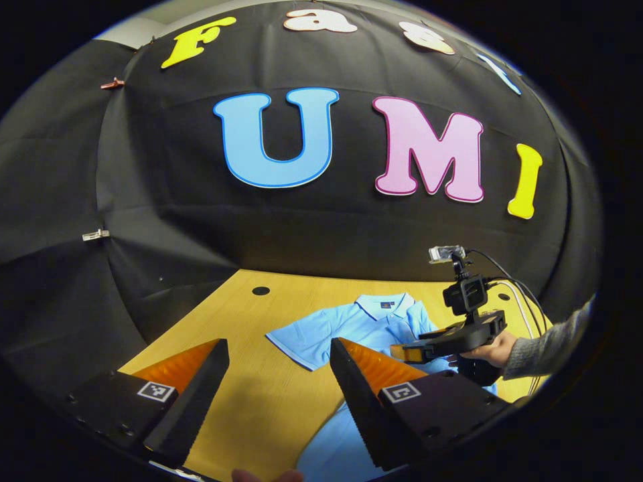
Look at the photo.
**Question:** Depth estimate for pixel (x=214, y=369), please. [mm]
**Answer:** That's 102 millimetres.

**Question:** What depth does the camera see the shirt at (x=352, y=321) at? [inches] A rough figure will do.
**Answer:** The camera is 19 inches from the shirt at (x=352, y=321).

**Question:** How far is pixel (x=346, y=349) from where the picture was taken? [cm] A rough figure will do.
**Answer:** Close to 13 centimetres.

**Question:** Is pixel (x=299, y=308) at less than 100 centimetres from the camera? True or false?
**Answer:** true

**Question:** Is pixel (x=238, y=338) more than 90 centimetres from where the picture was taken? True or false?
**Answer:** false

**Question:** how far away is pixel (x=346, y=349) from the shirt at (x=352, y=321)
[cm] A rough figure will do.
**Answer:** My estimate is 39 centimetres.

